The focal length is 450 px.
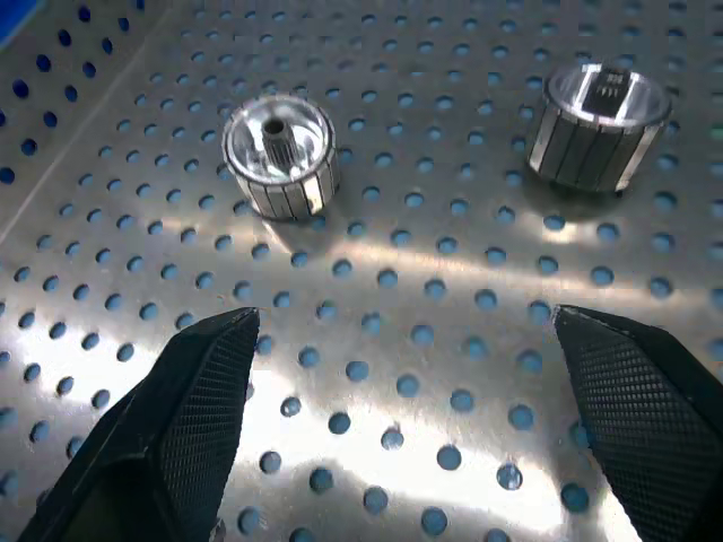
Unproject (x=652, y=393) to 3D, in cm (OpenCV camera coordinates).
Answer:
(4.7, 2.0, 7.1)

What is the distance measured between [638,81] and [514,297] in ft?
0.288

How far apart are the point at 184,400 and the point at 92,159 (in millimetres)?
199

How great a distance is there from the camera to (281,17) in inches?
9.91

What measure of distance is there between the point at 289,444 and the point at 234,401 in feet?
0.238

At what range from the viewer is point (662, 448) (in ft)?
0.223

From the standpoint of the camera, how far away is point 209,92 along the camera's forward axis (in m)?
0.231

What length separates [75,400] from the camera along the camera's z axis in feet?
0.540

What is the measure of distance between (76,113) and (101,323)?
0.112 metres

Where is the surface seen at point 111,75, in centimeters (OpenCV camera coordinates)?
(-12.8, -10.2, 23.0)

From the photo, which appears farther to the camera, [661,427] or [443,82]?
[443,82]

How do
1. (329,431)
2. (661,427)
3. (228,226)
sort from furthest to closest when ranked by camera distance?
(228,226)
(329,431)
(661,427)

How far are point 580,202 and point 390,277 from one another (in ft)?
0.262

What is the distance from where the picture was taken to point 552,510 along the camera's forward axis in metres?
0.127

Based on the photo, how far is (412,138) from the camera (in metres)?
0.200

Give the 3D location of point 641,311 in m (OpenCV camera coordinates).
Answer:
(0.098, 0.014, 0.153)

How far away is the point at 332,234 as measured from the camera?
0.184m

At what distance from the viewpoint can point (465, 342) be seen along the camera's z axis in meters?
0.156

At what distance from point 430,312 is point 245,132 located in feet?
0.319

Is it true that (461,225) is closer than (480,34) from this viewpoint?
Yes

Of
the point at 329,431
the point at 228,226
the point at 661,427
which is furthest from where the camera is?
the point at 228,226

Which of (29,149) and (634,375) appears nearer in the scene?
(634,375)

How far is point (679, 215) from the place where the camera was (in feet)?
0.545
